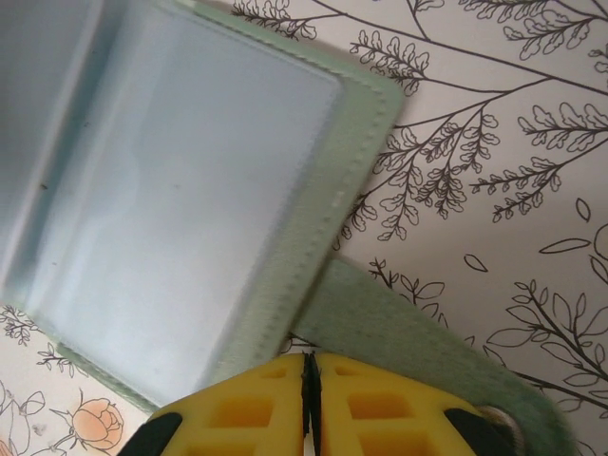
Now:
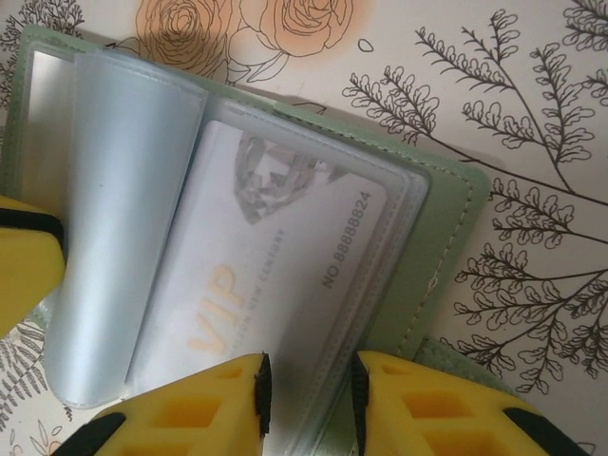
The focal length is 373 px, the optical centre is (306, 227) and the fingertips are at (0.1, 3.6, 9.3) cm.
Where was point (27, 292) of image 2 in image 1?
out of view
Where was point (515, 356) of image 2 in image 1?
[377, 205]
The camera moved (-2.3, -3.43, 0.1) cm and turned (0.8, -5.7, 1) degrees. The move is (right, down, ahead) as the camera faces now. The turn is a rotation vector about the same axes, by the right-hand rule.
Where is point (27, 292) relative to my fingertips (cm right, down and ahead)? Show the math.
Match in image 1: out of view, so can't triangulate
Estimated depth ≈ 10.0 cm
Right of the camera = (x − centre x) × depth / focal length = (27 − 306) × 10.0 / 373 = -7.5 cm
Down from the camera = (y − centre y) × depth / focal length = (292 − 227) × 10.0 / 373 = 1.7 cm
Offset = (right, down, depth) − fingertips = (-7.5, 1.7, 10.0) − (0.1, 3.6, 9.3) = (-7.6, -1.9, 0.7) cm
Between the fingers? no
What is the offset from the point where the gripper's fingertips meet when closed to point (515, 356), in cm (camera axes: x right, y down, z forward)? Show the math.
Match in image 1: (377, 205)
Lens distortion: small
With the camera's turn undone = (377, 205) rotated by (-0.8, 5.7, -1) degrees = (416, 208)
Disparity in y = 208 − 356 = -148 px
Pixels from centre = 208 − 227 = -19 px
Depth = (focal length × move down − pixels from centre × move ahead) / disparity = (373 × (-3.43) − (-19) × 0.1) / (-148) = (-1279.39 − (-1.9)) / (-148) = -1277.49 / (-148) = 8.6 cm
Right of the camera = (x − centre x) × depth / focal length = (515 − 306) × 8.6 / 373 = 4.8 cm
Down from the camera = (y − centre y) × depth / focal length = (356 − 227) × 8.6 / 373 = 3.0 cm
Offset = (right, down, depth) − fingertips = (4.8, 3.0, 8.6) − (0.1, 3.6, 9.3) = (4.7, -0.6, -0.7) cm
Between the fingers? maybe
